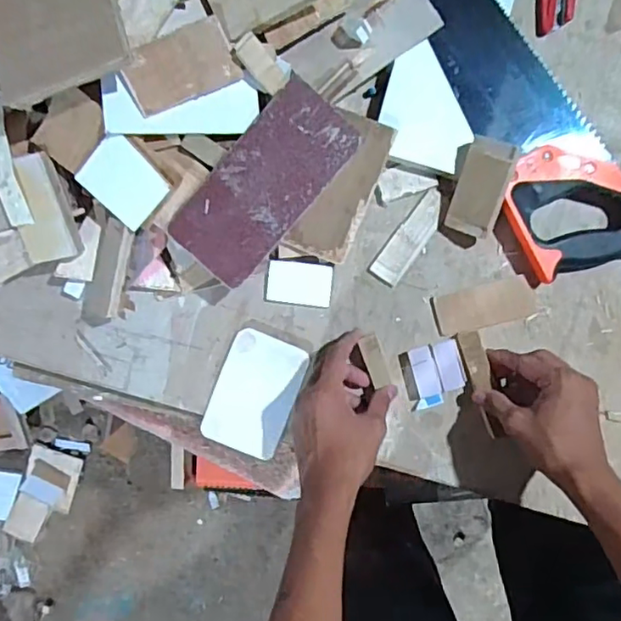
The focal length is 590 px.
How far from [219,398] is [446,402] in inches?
9.30

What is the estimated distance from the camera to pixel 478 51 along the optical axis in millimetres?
570

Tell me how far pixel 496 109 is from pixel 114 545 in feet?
4.144

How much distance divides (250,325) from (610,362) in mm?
367

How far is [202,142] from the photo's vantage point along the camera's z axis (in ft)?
1.875

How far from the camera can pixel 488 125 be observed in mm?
578

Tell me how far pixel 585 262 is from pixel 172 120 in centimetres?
41.9

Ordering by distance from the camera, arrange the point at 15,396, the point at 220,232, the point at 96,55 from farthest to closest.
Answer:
the point at 15,396 > the point at 220,232 > the point at 96,55

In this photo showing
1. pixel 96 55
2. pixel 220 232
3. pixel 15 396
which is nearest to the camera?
pixel 96 55

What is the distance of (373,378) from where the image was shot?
588 millimetres

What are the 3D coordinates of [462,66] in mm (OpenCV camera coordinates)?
(149, -238, 573)

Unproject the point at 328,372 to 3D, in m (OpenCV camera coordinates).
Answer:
(0.017, 0.057, 0.544)

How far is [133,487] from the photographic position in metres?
1.367

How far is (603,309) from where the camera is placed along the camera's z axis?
0.590m

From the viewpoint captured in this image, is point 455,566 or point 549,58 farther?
point 455,566

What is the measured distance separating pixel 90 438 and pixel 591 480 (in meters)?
1.179

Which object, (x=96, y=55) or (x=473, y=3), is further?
(x=473, y=3)

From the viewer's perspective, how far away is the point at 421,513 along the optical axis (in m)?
1.361

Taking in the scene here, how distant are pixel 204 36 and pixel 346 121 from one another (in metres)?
0.155

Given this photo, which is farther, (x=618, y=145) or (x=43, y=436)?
(x=43, y=436)

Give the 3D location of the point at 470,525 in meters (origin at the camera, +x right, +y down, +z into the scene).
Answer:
(0.357, 0.480, 1.309)

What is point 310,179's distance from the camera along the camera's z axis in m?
0.560

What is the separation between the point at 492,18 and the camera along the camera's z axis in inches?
22.33
